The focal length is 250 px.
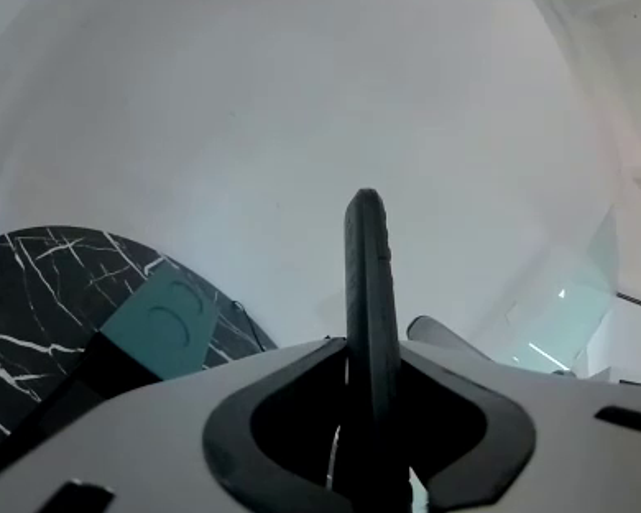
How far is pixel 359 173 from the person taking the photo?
2.224 feet

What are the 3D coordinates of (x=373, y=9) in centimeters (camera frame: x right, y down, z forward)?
(13.9, -75.9, 52.7)

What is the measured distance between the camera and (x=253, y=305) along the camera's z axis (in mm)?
748

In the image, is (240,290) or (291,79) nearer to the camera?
(291,79)

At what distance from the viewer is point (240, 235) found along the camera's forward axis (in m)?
0.687

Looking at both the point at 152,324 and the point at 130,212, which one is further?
the point at 130,212

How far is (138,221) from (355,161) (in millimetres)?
645

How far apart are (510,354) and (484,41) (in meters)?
1.413

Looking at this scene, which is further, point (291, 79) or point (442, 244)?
point (442, 244)

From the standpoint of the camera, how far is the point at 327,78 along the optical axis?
587mm

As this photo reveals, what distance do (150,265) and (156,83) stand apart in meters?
0.493

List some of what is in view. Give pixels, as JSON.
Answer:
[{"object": "remote control", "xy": [367, 288]}]

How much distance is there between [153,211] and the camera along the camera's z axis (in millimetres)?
638

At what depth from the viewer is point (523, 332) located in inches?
38.53

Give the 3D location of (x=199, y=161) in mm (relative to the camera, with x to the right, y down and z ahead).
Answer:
(-332, -244, 617)

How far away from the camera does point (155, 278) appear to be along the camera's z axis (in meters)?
0.419

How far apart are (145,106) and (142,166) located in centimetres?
17.0

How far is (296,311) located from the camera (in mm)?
773
